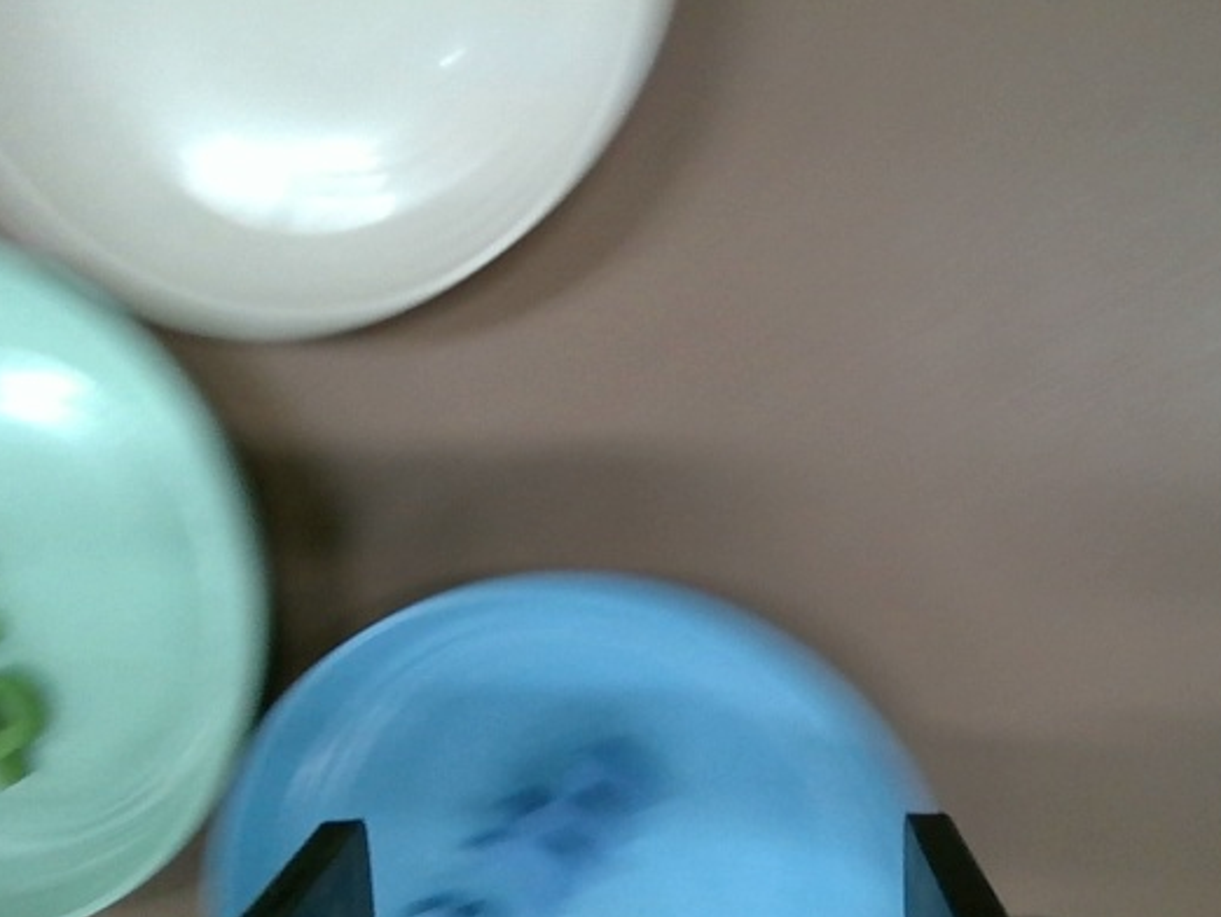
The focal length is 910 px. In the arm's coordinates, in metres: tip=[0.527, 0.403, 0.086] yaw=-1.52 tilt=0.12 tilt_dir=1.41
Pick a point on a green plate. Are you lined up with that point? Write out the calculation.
Green plate: at (111, 595)
Where the gripper would land: (696, 685)
Offset right in the picture ≈ -0.179 m
Offset up in the picture ≈ 0.022 m
Picture right, in the arm's axes = (cos(yaw), sin(yaw)) = (cos(-1.52), sin(-1.52)) = (0.051, -0.999)
Picture up, in the arm's axes = (-sin(yaw), cos(yaw)) = (0.999, 0.051)
Move = offset right × picture right + offset up × picture up = -0.179 × (0.051, -0.999) + 0.022 × (0.999, 0.051) = (0.013, 0.180) m
Target = tip + move = (0.527, 0.403) + (0.013, 0.180) = (0.540, 0.583) m
Distance to move = √(0.013² + 0.180²) = 0.180 m
Lined up (within 0.02 m)? 0.180 ≥ 0.02, so no
